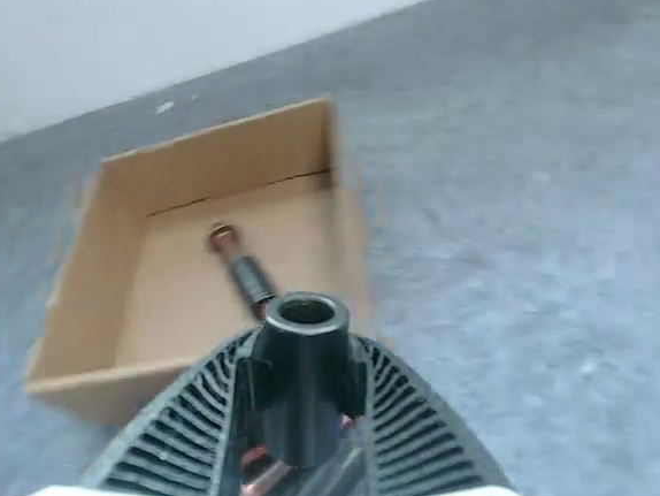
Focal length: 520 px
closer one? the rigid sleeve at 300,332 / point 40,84 rigid sleeve at 300,332
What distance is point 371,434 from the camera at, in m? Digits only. 0.091
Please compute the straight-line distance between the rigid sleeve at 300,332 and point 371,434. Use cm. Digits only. 2.6
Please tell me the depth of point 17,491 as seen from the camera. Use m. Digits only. 0.263
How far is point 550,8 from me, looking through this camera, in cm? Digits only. 36.0
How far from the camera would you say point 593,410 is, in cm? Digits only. 20.8
